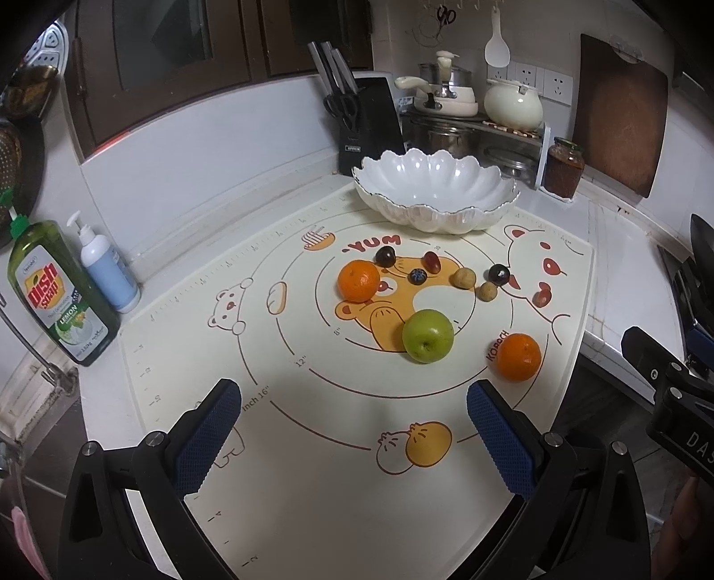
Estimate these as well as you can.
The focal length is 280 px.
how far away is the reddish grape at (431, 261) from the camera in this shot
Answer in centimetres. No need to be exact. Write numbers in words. Thirty-three centimetres
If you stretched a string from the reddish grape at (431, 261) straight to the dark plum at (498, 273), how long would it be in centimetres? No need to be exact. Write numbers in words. Nine centimetres
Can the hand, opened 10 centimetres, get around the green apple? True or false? True
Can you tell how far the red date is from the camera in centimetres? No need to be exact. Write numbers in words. Twenty-eight centimetres
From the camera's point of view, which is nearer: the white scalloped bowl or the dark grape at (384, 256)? The dark grape
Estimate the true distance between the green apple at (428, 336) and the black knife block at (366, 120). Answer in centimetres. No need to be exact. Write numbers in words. Forty-seven centimetres
